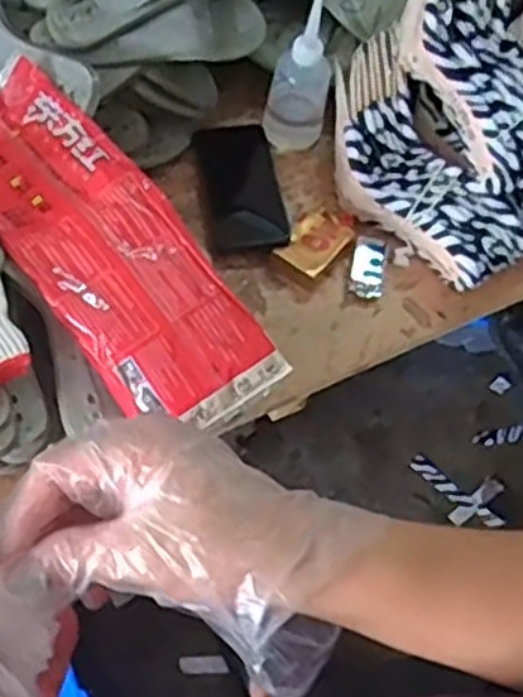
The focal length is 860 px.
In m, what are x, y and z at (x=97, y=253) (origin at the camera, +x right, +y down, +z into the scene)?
(-0.136, -0.079, 0.715)

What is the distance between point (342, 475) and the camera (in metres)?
1.546

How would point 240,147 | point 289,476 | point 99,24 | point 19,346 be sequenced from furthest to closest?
point 289,476 > point 240,147 > point 99,24 > point 19,346

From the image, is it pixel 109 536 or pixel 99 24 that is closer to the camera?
pixel 109 536

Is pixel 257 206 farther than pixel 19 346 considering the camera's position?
Yes

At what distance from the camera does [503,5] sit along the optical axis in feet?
2.848

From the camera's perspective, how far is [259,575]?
31.1 cm

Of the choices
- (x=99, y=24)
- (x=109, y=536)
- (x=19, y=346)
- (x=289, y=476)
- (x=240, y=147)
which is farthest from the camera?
(x=289, y=476)

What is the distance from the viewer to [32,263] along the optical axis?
710 mm

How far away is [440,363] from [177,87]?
3.174ft

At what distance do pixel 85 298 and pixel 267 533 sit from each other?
0.426 metres

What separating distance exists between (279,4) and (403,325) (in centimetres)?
40.4

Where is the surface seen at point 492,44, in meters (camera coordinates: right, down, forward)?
(0.218, -0.287, 0.859)

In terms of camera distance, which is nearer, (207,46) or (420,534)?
(420,534)

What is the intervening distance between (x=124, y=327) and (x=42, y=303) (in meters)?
0.075

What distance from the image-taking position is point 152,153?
89.7cm

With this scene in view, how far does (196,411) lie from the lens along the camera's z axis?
2.340ft

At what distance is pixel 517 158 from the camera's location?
2.794 feet

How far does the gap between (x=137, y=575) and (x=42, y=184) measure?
52.2 cm

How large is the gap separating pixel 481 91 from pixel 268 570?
65.6cm

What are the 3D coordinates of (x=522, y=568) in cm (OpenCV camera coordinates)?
(10.5, 8.9, 34.4)

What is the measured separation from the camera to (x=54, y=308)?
69.7cm

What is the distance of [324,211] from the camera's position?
0.916 meters
